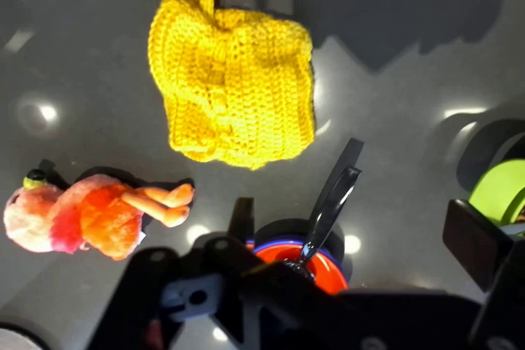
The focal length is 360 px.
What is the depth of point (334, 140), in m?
0.404
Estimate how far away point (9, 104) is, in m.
0.429
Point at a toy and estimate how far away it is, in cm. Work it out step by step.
Position in the image: (59, 220)
Edge pixels: (5, 206), (180, 224)
Size in the image = √((180 − 5)² + (224 − 206)²) = 176 px
Actual size ≈ 20.4 cm
Depth = focal length × actual size ÷ size in the image = 360 × 20.4 ÷ 176 = 41.7 cm
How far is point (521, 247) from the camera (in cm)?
11.7
